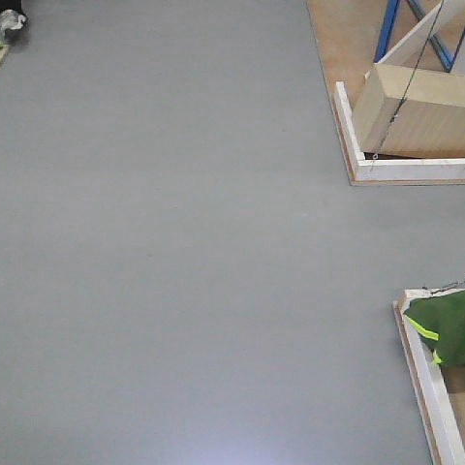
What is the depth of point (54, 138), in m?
2.024
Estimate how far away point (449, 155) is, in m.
1.786
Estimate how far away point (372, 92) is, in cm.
172.5
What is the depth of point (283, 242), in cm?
163.2
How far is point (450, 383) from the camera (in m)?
1.288
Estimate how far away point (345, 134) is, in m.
1.930
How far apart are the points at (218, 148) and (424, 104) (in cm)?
79.2
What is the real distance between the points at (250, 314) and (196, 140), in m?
0.832
